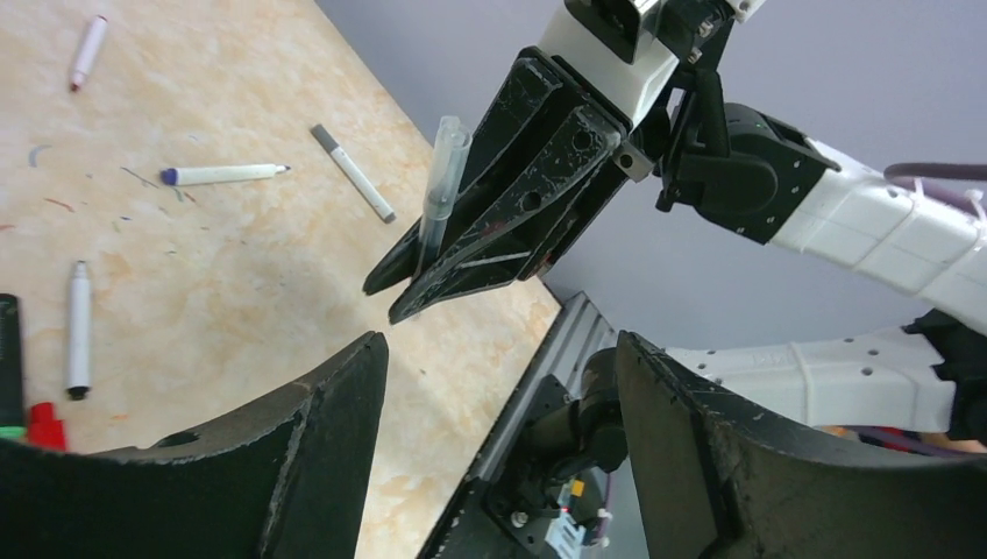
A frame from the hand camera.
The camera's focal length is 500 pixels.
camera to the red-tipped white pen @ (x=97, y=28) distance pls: 38.3 cm
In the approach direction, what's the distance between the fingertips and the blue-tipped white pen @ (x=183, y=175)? 21.2 cm
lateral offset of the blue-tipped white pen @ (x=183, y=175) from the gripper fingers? Left 23.4 cm
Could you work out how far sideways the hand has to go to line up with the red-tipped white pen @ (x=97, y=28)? Left 31.2 cm
